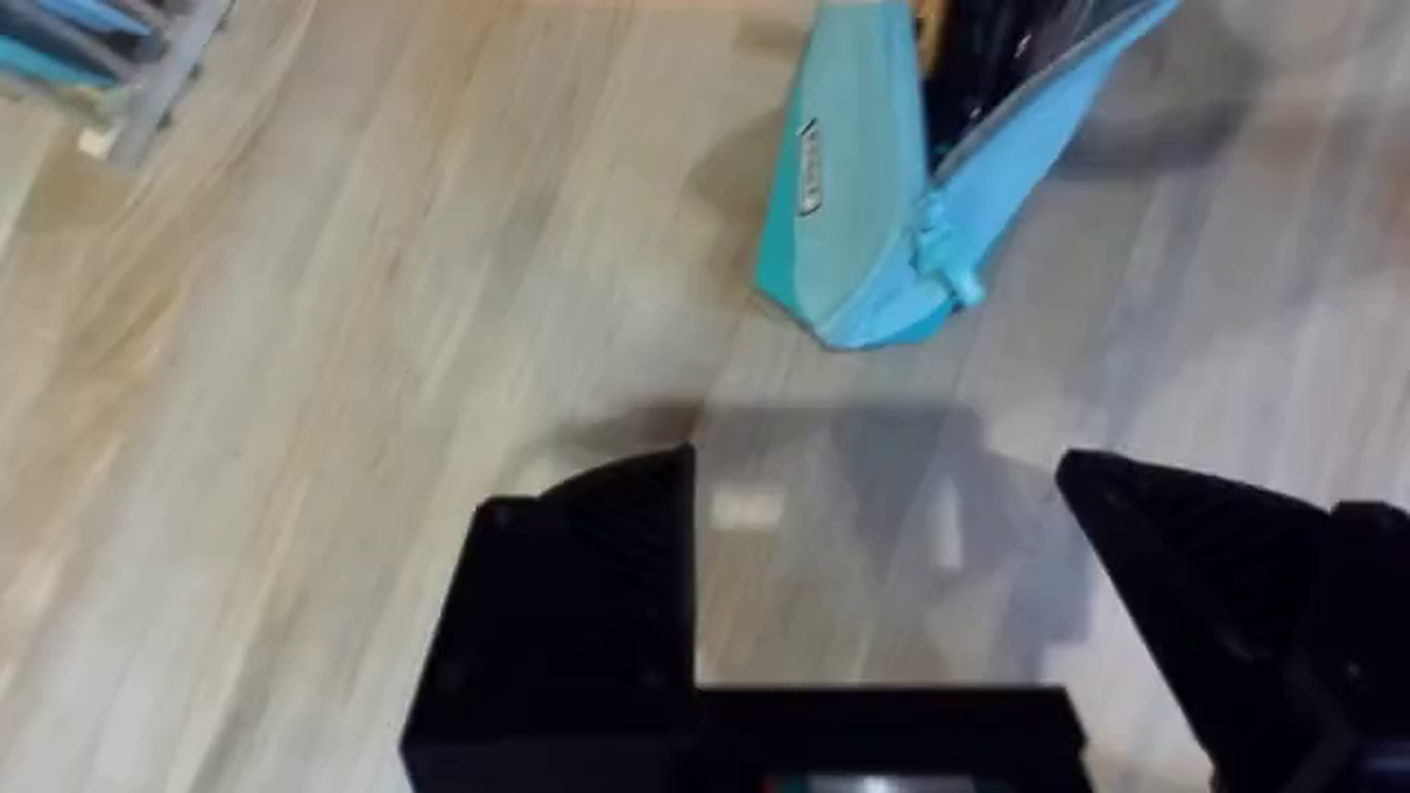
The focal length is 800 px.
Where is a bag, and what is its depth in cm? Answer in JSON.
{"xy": [884, 227], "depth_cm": 25.1}
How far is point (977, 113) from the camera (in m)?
0.290
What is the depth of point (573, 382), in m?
0.331
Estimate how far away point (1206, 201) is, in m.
0.319
